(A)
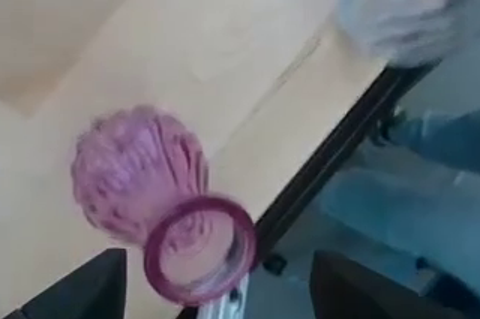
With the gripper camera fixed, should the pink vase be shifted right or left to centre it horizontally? Right
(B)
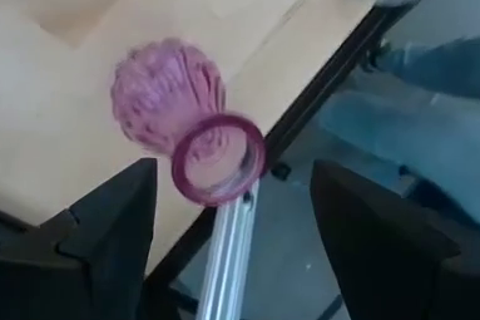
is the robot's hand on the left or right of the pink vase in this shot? Right
